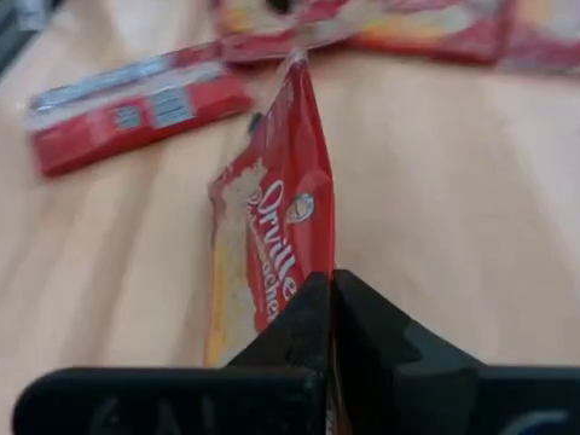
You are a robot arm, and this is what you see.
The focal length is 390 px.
distance pixel (x=106, y=273) and pixel (x=276, y=225)
A) 7.0 cm
B) 12.7 cm
Answer: B)
distance pixel (x=527, y=36) and pixel (x=53, y=351)
A) 59.2 cm
B) 15.0 cm
C) 23.7 cm
D) 37.4 cm
Answer: D)
distance pixel (x=578, y=166) and pixel (x=541, y=347)
A) 12.3 cm
B) 21.2 cm
Answer: A)
Which is the closer of the two, pixel (x=73, y=202) or pixel (x=53, y=351)?
A) pixel (x=73, y=202)
B) pixel (x=53, y=351)
Answer: B)
